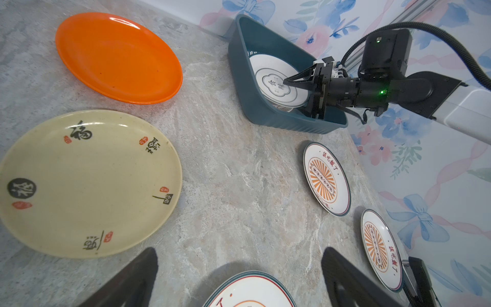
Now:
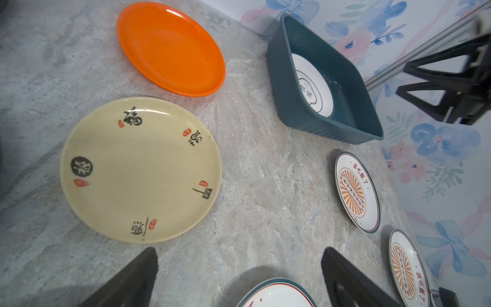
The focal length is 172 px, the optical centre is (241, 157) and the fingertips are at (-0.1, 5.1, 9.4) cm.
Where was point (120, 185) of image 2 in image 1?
[70, 202]
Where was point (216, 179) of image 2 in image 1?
[177, 184]
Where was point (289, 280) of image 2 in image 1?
[260, 272]
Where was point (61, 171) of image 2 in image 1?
out of view
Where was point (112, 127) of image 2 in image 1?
[57, 144]
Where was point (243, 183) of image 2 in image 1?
[208, 184]
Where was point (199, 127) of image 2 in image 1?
[155, 134]
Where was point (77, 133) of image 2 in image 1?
[14, 154]
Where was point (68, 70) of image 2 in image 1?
[2, 89]
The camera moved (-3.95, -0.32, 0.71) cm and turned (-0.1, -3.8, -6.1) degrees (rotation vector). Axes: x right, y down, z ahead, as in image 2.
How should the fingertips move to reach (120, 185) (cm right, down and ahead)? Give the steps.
In image 1: (70, 202)
Lens distortion: small
Without the rotation = (70, 202) rotated by (0.1, 3.8, 6.1) degrees = (88, 182)
Shift in x = 88 - 120 = -32 px
Pixels from centre = 88 - 241 = -153 px
Depth = (focal length · move right - pixels from centre · move ahead) / shift = (172 · (-3.95) - (-153) · 0.71) / (-32) = (-679.4 - (-108.63)) / (-32) = -570.77 / (-32) = 17.8 cm
Right of the camera ≈ -12.5 cm
Down from the camera ≈ 2.7 cm
From the fingertips = (right, down, depth) - fingertips = (-12.5, 2.7, 17.8) - (-0.1, 5.1, 9.4) = (-12.4, -2.4, 8.4) cm
Between the fingers? no
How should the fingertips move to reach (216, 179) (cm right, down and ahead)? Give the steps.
In image 1: (177, 184)
Lens distortion: small
Without the rotation = (177, 184) rotated by (0.1, 3.8, 6.1) degrees = (187, 177)
Shift in x = 187 - 216 = -29 px
Pixels from centre = 187 - 241 = -54 px
Depth = (focal length · move right - pixels from centre · move ahead) / shift = (172 · (-3.95) - (-54) · 0.71) / (-29) = (-679.4 - (-38.34)) / (-29) = -641.06 / (-29) = 22.1 cm
Right of the camera = (x - centre x) · depth / focal length = (216 - 241) · 22.1 / 172 = -3.2 cm
Down from the camera = (y - centre y) · depth / focal length = (179 - 157) · 22.1 / 172 = 2.8 cm
From the fingertips = (right, down, depth) - fingertips = (-3.2, 2.8, 22.1) - (-0.1, 5.1, 9.4) = (-3.1, -2.3, 12.7) cm
Between the fingers? no
